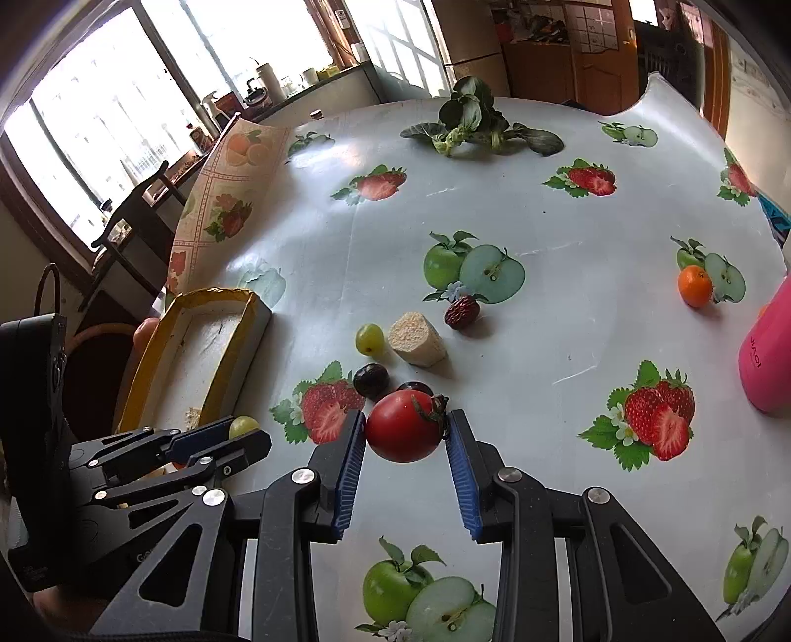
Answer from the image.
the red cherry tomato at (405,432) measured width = 3.1cm.
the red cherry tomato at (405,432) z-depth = 11.0cm.
